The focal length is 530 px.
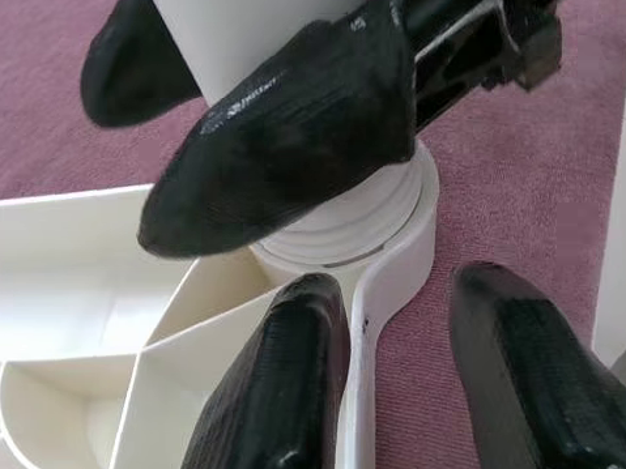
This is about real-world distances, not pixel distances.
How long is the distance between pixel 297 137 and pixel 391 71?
0.075 feet

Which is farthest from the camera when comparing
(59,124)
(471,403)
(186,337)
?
(59,124)

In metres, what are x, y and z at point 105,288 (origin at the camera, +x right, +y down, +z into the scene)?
(-0.084, 0.022, 0.223)

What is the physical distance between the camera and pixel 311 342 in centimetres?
7.1

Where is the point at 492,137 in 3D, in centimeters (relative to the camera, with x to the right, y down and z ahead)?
(7.9, -4.3, 23.0)

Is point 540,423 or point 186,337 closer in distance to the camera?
point 540,423

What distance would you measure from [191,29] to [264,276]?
0.306ft

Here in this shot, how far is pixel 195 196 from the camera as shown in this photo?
10.1 cm

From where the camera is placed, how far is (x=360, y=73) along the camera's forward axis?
0.306ft

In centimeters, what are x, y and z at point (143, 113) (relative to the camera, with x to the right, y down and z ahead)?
(-4.6, -3.3, 15.0)

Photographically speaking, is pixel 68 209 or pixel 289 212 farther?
pixel 68 209

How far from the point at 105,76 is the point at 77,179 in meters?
0.144

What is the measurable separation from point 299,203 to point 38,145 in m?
0.242

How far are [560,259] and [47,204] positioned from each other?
187 millimetres

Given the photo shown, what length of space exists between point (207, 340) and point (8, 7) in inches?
14.23

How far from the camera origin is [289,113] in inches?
3.63

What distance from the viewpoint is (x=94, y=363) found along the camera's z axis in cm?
16.6

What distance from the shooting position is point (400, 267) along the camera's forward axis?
163 millimetres

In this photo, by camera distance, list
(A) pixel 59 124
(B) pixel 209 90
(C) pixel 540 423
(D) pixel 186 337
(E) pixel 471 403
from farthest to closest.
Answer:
(A) pixel 59 124 → (D) pixel 186 337 → (B) pixel 209 90 → (E) pixel 471 403 → (C) pixel 540 423

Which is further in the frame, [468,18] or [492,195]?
[492,195]

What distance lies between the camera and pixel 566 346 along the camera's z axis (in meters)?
0.064

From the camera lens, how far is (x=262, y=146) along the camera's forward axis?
94 mm

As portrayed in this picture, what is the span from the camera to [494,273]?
0.089m
